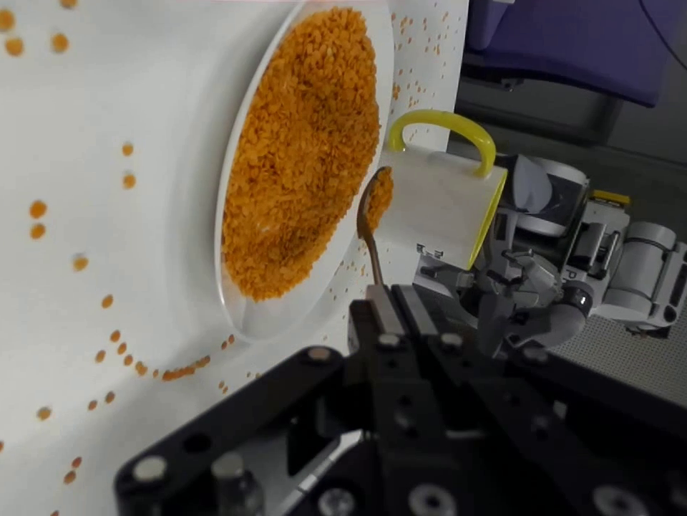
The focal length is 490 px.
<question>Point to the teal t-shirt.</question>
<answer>no teal t-shirt in view</answer>
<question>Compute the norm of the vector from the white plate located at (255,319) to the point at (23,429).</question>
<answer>roughly 12.3cm</answer>
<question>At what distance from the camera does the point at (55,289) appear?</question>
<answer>roughly 13.7cm</answer>
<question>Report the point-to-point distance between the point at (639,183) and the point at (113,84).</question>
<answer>roughly 272.8cm</answer>
